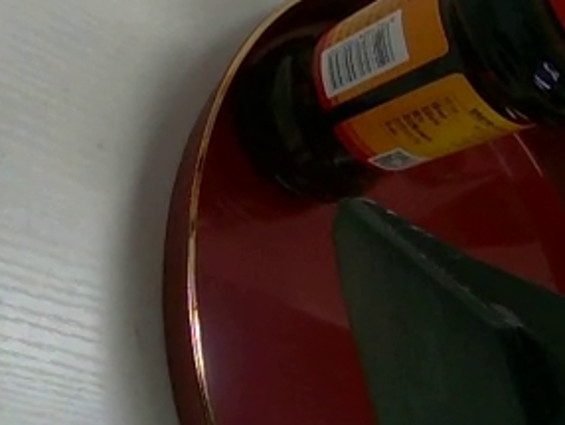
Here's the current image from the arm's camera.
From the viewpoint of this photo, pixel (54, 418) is 227 mm away.
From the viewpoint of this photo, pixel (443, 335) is 106 mm away.
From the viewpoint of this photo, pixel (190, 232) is 245 mm away.
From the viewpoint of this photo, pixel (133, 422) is 245 mm away.
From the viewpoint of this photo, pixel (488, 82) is 232 mm away.
